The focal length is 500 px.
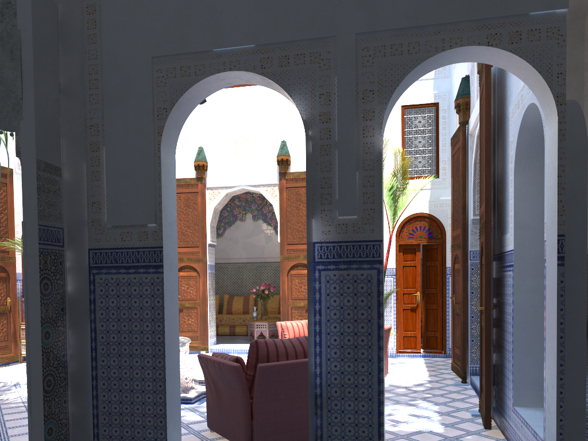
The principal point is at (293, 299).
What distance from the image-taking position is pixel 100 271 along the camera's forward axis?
2.46 metres

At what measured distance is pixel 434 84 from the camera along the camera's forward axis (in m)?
6.51

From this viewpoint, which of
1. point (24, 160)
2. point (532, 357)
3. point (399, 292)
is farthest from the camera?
point (399, 292)

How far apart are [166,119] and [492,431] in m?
2.79

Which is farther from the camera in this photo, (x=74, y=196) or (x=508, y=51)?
(x=74, y=196)

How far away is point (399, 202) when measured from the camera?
5916 mm

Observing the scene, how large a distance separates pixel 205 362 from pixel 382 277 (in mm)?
1542

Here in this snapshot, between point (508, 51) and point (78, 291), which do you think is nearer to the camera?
point (508, 51)

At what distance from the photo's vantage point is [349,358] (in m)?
2.22

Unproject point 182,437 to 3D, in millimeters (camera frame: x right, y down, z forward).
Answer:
(-735, 911, 3325)

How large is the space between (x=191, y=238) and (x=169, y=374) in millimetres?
5146

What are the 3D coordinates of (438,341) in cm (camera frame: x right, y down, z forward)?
(191, 55, 666)

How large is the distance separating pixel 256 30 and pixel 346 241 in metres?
1.03

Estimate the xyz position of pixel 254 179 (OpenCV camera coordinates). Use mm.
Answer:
(-558, -1686, 7037)

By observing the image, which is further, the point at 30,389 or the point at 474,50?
the point at 30,389

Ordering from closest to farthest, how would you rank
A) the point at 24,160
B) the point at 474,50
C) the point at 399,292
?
the point at 474,50 < the point at 24,160 < the point at 399,292

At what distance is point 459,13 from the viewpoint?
6.80ft

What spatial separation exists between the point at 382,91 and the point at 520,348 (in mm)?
1724

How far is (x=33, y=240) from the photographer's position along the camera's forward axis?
2210mm

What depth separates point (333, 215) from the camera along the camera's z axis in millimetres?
2214

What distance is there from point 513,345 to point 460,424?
0.86 meters

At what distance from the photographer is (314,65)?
87.0 inches

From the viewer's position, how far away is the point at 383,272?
81.6 inches
